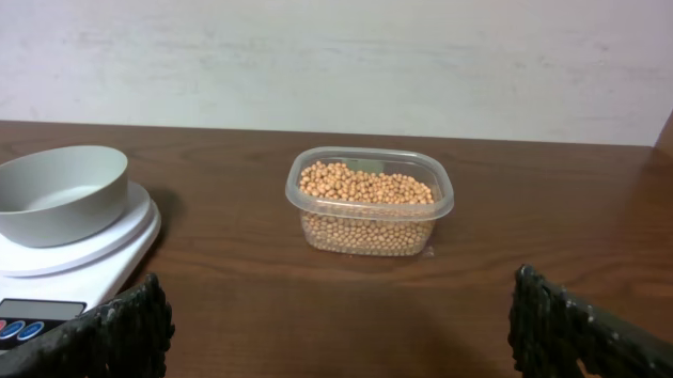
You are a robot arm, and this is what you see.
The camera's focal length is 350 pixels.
Question: Locate a scale and estimate the distance from the camera (cm).
Answer: (85, 258), 29 cm

Question: Which would the camera see as farther away: point (348, 240) or point (180, 342)?
Answer: point (348, 240)

Question: What's the z-distance of the bowl at (57, 189) from the camera? Measure in cm.
Answer: 35 cm

Question: As seen in the photo, which lies farther from the camera: the beans or point (516, 129)?
Answer: point (516, 129)

